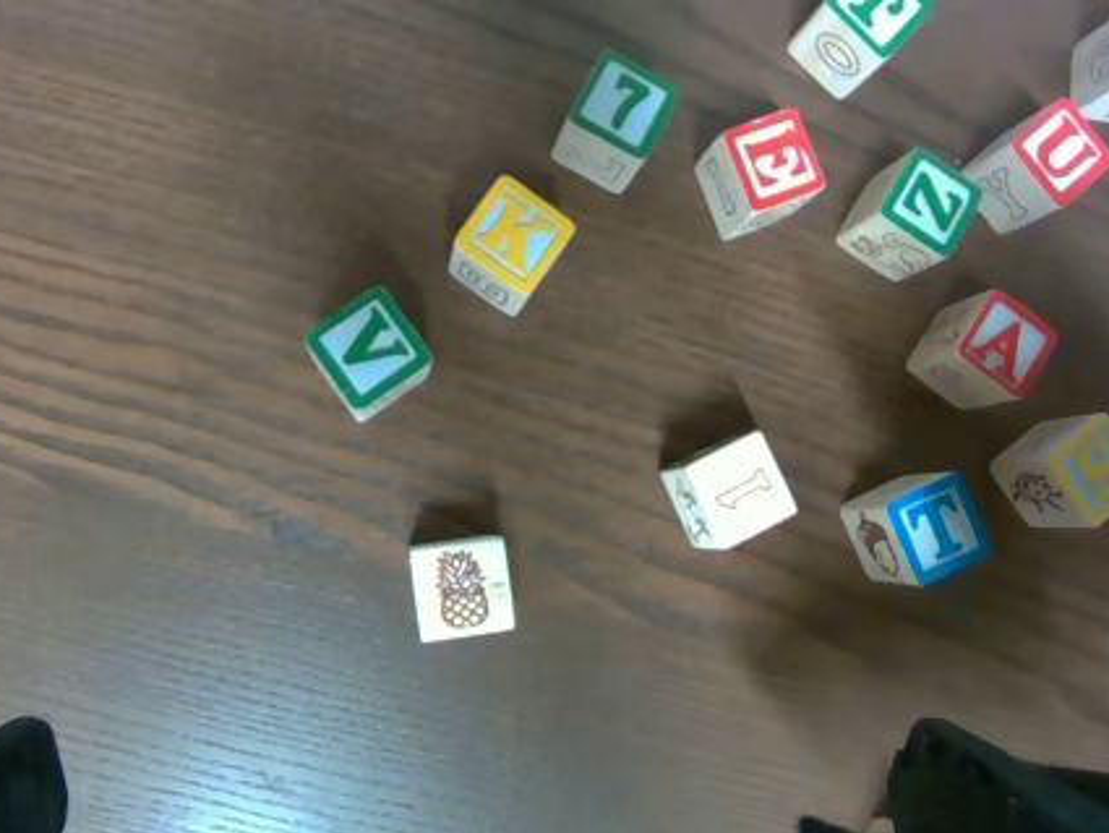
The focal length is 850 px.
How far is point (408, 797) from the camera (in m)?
0.29
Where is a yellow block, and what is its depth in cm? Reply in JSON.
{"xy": [512, 236], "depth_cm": 27.5}
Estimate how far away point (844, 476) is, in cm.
31.4
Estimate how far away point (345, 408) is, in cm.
29.7
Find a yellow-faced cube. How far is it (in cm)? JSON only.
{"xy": [1071, 471], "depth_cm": 29.1}
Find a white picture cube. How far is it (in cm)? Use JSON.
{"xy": [729, 487], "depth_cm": 27.8}
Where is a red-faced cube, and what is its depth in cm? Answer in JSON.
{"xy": [758, 168], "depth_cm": 28.7}
